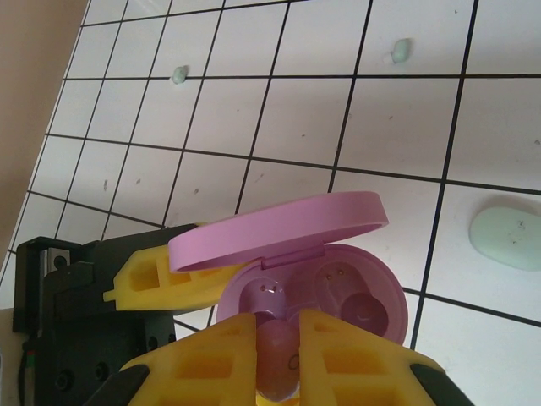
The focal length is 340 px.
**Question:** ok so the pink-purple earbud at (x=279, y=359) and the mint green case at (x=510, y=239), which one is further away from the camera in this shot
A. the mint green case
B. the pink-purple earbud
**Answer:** A. the mint green case

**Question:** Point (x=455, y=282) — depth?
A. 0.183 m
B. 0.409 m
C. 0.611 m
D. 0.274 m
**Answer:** D. 0.274 m

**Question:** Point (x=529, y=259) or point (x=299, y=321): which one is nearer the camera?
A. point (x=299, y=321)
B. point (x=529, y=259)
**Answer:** A. point (x=299, y=321)

